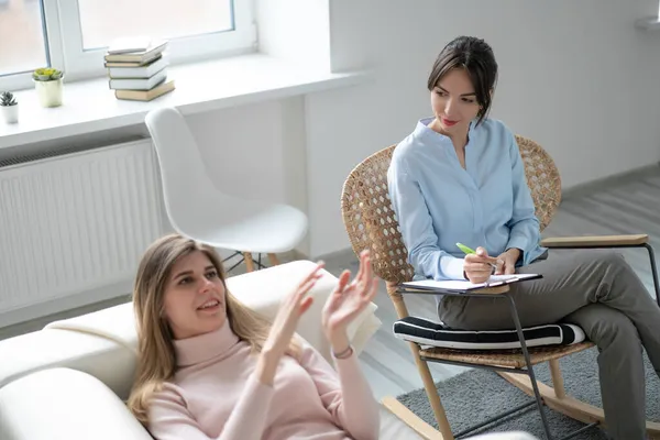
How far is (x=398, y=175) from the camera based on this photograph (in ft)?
8.69

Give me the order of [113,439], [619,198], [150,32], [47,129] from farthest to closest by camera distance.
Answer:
[619,198]
[150,32]
[47,129]
[113,439]

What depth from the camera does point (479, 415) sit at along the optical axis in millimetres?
2891

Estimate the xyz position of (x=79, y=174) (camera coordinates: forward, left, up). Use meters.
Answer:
(3.42, 0.85, 0.16)

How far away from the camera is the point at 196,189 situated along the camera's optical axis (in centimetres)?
331

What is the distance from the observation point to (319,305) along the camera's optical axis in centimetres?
234

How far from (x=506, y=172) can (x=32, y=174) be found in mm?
1582

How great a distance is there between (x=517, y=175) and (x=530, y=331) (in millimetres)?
495

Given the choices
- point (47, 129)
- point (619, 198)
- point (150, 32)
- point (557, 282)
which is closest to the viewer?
point (557, 282)

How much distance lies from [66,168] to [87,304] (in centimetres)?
55

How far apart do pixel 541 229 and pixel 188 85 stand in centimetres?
147

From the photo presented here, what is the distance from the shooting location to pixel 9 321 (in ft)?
11.5

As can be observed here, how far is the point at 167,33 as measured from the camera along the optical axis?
390 cm

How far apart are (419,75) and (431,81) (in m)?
1.36

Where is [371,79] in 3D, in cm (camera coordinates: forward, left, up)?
(382, -16, 53)

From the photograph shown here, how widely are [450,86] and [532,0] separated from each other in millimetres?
1737

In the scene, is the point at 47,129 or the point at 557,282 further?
the point at 47,129

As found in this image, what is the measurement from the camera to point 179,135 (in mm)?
3264

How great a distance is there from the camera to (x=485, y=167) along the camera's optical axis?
8.95 ft

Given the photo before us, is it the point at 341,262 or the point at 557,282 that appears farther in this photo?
the point at 341,262

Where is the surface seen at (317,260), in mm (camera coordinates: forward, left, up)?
(3971, 50, -159)

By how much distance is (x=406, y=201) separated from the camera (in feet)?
8.61

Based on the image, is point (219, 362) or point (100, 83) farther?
point (100, 83)
